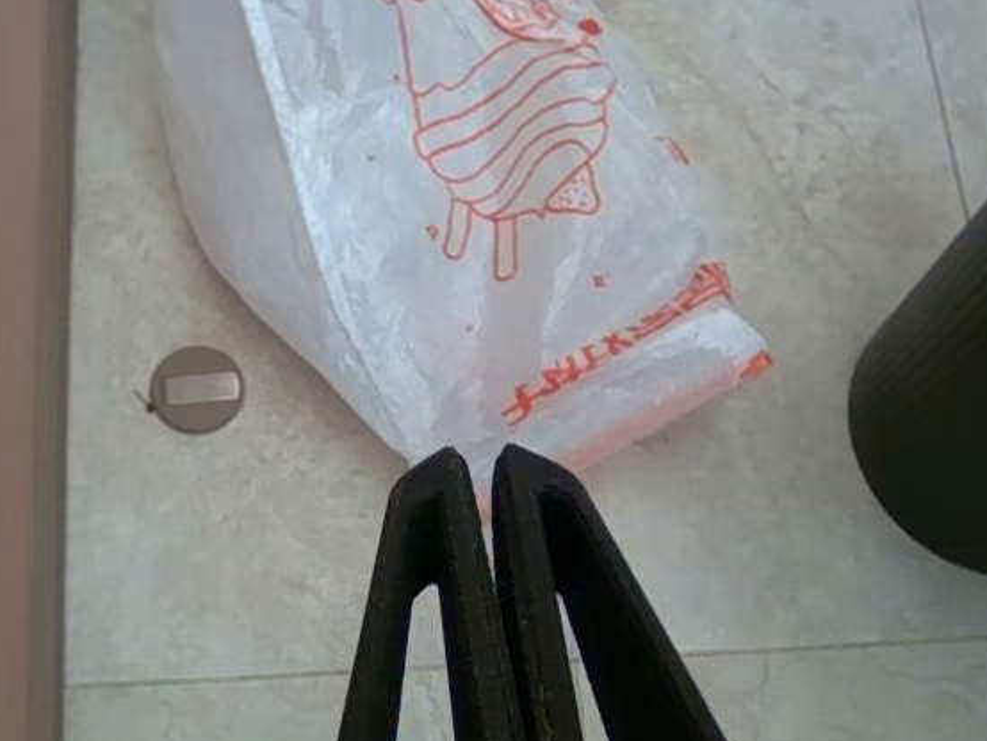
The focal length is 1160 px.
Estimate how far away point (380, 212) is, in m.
0.664
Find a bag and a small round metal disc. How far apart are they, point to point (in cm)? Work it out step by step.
Bag: at (430, 161), depth: about 67.5 cm
Small round metal disc: at (193, 383), depth: about 73.0 cm
Offset in the image plane: about 19.2 cm
Depth offset = 73.0 - 67.5 = 5.5 cm
Total distance = sqrt(offset in the image plane^2 + depth offset^2) = sqrt(19.2^2 + 5.5^2) = 20.0 cm
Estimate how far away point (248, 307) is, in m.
0.697
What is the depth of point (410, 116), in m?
0.672
